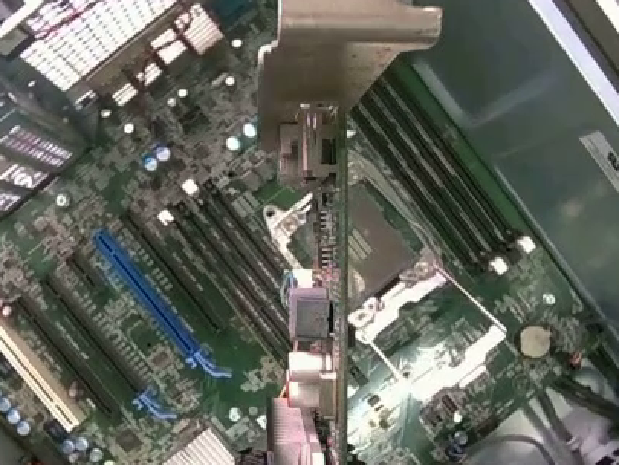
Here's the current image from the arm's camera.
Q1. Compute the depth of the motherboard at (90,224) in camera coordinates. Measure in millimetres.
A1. Close to 353 mm.

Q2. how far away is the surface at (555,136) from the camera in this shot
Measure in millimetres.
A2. Looks like 286 mm.

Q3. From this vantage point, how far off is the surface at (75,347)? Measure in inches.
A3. Roughly 13.8 in.

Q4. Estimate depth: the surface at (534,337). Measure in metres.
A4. The depth is 0.369 m.

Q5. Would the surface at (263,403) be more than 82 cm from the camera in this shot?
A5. No.

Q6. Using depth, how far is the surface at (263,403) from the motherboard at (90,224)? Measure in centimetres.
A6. They're about 14.9 cm apart.

